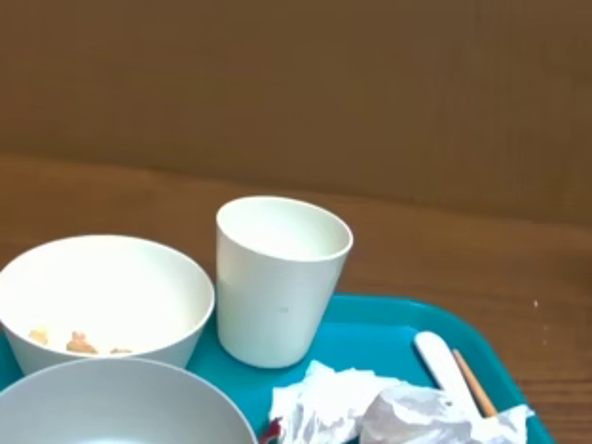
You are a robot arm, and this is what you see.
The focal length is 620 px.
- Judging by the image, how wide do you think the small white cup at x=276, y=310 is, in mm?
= 66
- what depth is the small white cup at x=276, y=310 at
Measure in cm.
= 33.6
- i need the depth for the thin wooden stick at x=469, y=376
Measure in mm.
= 380
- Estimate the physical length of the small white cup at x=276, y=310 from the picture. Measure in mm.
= 101
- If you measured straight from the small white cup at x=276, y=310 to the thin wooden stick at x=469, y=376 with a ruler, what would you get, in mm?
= 138
